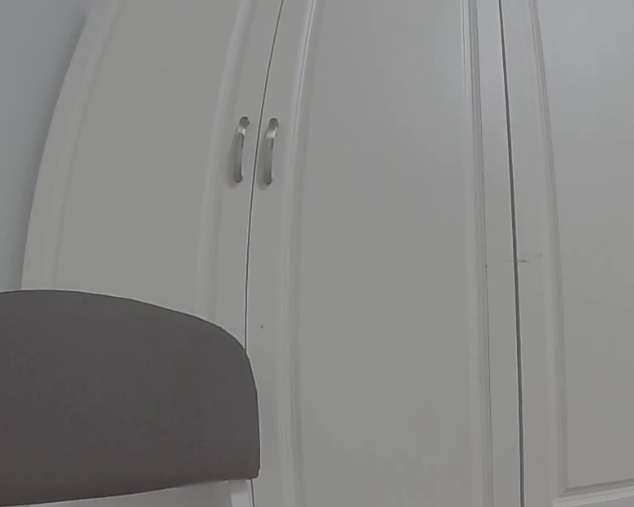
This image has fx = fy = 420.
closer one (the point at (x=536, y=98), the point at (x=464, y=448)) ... the point at (x=464, y=448)
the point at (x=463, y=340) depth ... 0.579 m
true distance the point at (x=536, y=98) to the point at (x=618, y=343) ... 0.452 m
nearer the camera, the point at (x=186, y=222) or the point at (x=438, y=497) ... the point at (x=438, y=497)
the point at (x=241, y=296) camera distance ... 0.634 m
